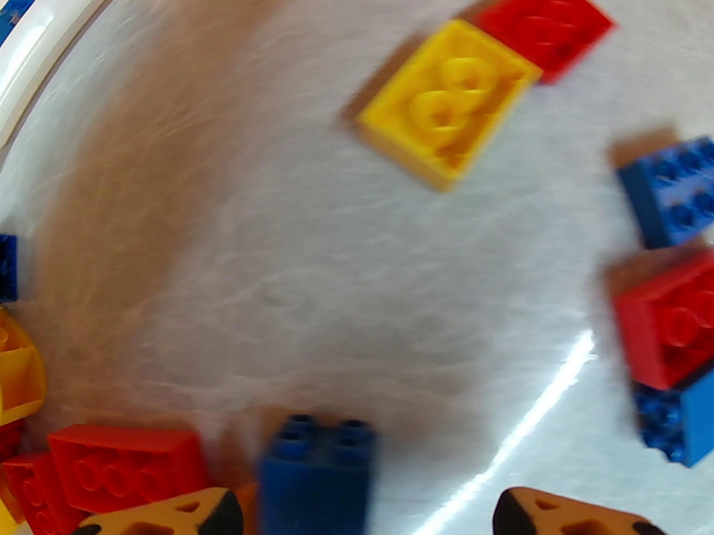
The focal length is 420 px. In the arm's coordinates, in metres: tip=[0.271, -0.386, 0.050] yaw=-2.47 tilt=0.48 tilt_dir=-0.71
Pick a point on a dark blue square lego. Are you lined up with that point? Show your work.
Dark blue square lego: at (314, 472)
Where the gripper would land: (338, 476)
Error right in the picture ≈ -0.007 m
Error up in the picture ≈ 0.001 m
Picture right, in the arm's axes = (cos(yaw), sin(yaw)) = (cos(-2.47), sin(-2.47)) = (-0.783, -0.622)
Picture up, in the arm's axes = (-sin(yaw), cos(yaw)) = (0.622, -0.783)
Move = error right × picture right + error up × picture up = -0.007 × (-0.783, -0.622) + 0.001 × (0.622, -0.783) = (0.006, 0.004) m
Goal = tip + move = (0.271, -0.386) + (0.006, 0.004) = (0.277, -0.382) m
Length of the move = √(0.006² + 0.004²) = 0.007 m
Lined up (within 0.02 m)? 0.007 < 0.02, so yes
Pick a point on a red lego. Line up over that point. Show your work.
Red lego: at (546, 22)
Where the gripper would land: (338, 476)
Error right in the picture ≈ 0.067 m
Error up in the picture ≈ 0.139 m
Picture right, in the arm's axes = (cos(yaw), sin(yaw)) = (cos(-2.47), sin(-2.47)) = (-0.783, -0.622)
Picture up, in the arm's axes = (-sin(yaw), cos(yaw)) = (0.622, -0.783)
Move = error right × picture right + error up × picture up = 0.067 × (-0.783, -0.622) + 0.139 × (0.622, -0.783) = (0.034, -0.151) m
Goal = tip + move = (0.271, -0.386) + (0.034, -0.151) = (0.305, -0.537) m
Length of the move = √(0.034² + (-0.151)²) = 0.155 m
Lined up before moving (within 0.02 m)? 0.155 ≥ 0.02, so no
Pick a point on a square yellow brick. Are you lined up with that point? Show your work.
Square yellow brick: at (442, 107)
Where the gripper would land: (338, 476)
Error right in the picture ≈ 0.028 m
Error up in the picture ≈ 0.100 m
Picture right, in the arm's axes = (cos(yaw), sin(yaw)) = (cos(-2.47), sin(-2.47)) = (-0.783, -0.622)
Picture up, in the arm's axes = (-sin(yaw), cos(yaw)) = (0.622, -0.783)
Move = error right × picture right + error up × picture up = 0.028 × (-0.783, -0.622) + 0.100 × (0.622, -0.783) = (0.040, -0.096) m
Goal = tip + move = (0.271, -0.386) + (0.040, -0.096) = (0.311, -0.482) m
Length of the move = √(0.040² + (-0.096)²) = 0.104 m
Lined up (within 0.02 m)? 0.104 ≥ 0.02, so no
